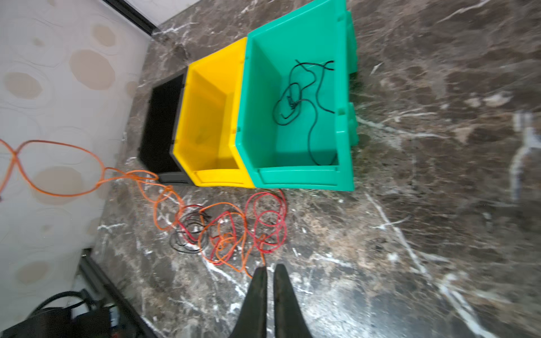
teleop check: sideways distance from claw to the yellow plastic bin at [203, 150]?
1: left by 10.7 centimeters 2: right by 10.7 centimeters
1: left by 10.7 centimeters
gripper has to go left to reach the green plastic bin at [312, 35]?
1: Yes 2: No
2: No
To aim the TCP right at the green plastic bin at [312, 35], is that up or down in the image?
1: up 2: down
1: up
How much reach is still needed along the approach axis to get level with the yellow plastic bin at [203, 150]?
1: 23.2 centimeters 2: 35.3 centimeters 3: 81.7 centimeters 4: 53.7 centimeters
1: 23.2 centimeters
